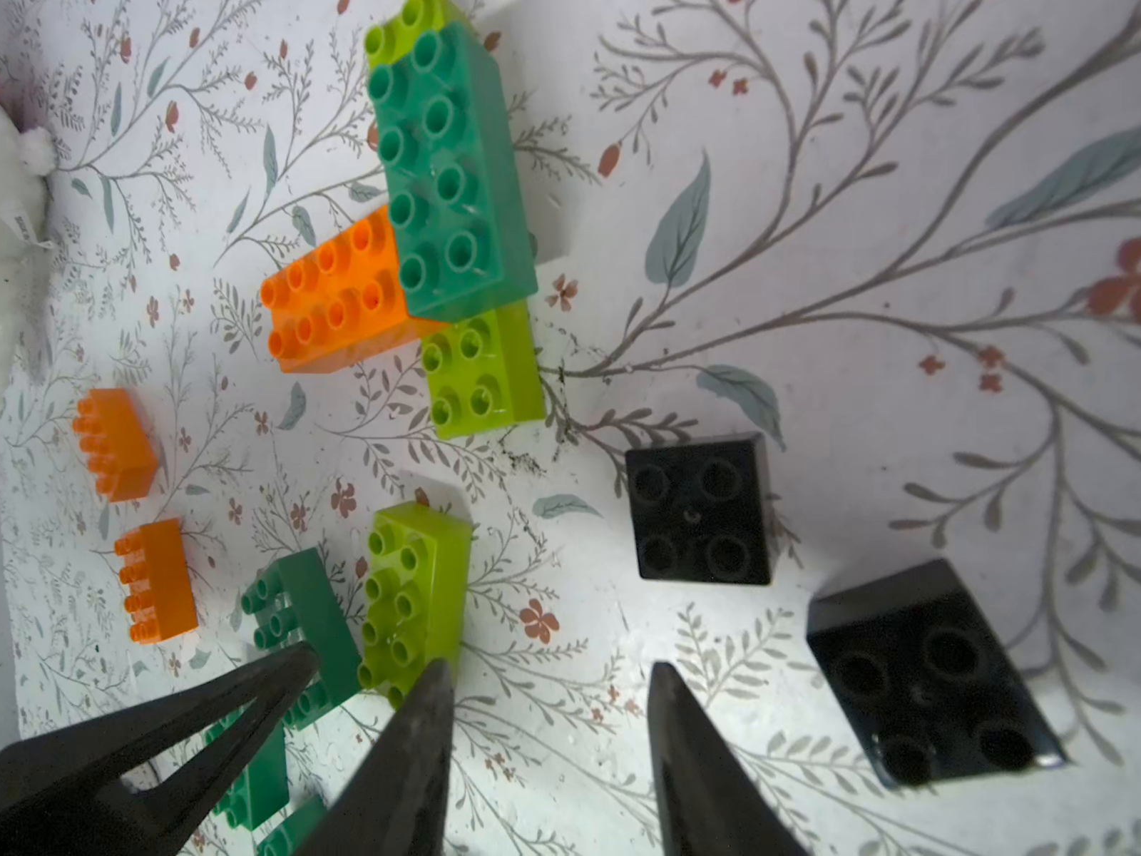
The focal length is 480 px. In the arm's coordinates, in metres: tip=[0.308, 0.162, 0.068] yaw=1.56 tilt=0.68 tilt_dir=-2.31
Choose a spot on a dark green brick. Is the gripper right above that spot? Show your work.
Dark green brick: pixel (448, 169)
Going straight down, the gripper lands at: (651, 595)
Offset right in the picture ≈ -0.037 m
Offset up in the picture ≈ 0.108 m
Picture right, in the arm's axes = (cos(yaw), sin(yaw)) = (cos(1.56), sin(1.56)) = (0.011, 1.000)
Picture up, in the arm's axes = (-sin(yaw), cos(yaw)) = (-1.000, 0.011)
Move = offset right · picture right + offset up · picture up = -0.037 · (0.011, 1.000) + 0.108 · (-1.000, 0.011) = (-0.108, -0.036) m
Goal = tip + move = (0.308, 0.162) + (-0.108, -0.036) = (0.200, 0.126) m
Distance to move = √((-0.108)² + (-0.036)²) = 0.114 m
Lined up (within 0.02 m)? 0.114 ≥ 0.02, so no
